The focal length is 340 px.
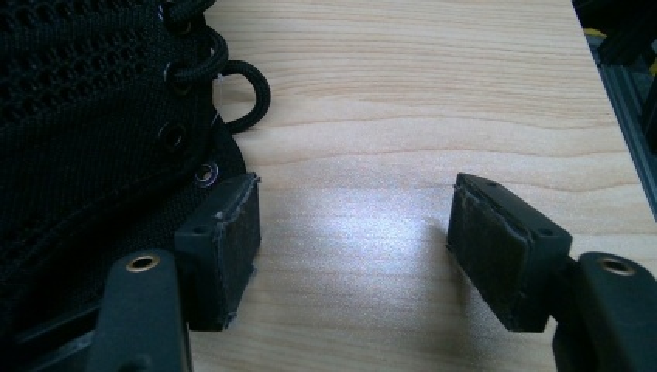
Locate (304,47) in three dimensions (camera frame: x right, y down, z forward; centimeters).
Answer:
(-1.1, -6.4, 15.6)

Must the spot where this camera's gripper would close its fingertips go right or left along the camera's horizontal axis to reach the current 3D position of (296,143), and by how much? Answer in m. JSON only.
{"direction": "left", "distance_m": 0.021}

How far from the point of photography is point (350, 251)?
0.110 metres

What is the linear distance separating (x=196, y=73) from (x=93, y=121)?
0.031 m

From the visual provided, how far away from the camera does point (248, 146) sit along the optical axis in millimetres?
130

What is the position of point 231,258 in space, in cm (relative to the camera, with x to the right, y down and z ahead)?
(-2.1, 1.5, 7.2)

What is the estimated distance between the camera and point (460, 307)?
102 millimetres

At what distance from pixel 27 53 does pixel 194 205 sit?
5.8cm

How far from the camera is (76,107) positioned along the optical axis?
8.5cm

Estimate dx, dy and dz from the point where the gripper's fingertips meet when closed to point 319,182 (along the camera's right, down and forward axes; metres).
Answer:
(-0.012, -0.008, 0.010)

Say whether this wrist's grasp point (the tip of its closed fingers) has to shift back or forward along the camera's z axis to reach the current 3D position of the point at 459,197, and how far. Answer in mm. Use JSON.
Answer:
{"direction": "back", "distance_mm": 22}

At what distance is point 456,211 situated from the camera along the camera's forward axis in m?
0.091

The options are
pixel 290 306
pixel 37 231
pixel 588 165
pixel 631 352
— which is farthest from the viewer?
pixel 588 165

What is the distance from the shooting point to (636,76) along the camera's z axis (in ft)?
3.215

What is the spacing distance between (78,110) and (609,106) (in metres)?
0.190

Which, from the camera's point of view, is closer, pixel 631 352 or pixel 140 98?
pixel 631 352

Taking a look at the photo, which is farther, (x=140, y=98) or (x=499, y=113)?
(x=499, y=113)

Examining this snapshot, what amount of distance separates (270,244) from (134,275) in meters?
0.054

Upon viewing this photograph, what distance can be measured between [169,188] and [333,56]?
91 millimetres

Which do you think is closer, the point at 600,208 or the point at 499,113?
the point at 600,208

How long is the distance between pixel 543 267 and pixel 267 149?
0.315 feet

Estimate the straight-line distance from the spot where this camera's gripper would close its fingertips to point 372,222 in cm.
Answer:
0.9

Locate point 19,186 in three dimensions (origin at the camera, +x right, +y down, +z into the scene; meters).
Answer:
(-0.072, 0.000, 0.078)

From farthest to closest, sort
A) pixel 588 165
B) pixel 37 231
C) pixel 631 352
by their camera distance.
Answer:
pixel 588 165, pixel 37 231, pixel 631 352

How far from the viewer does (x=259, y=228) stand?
0.363 ft

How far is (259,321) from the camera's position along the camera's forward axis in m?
0.100

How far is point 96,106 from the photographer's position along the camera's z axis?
0.291ft
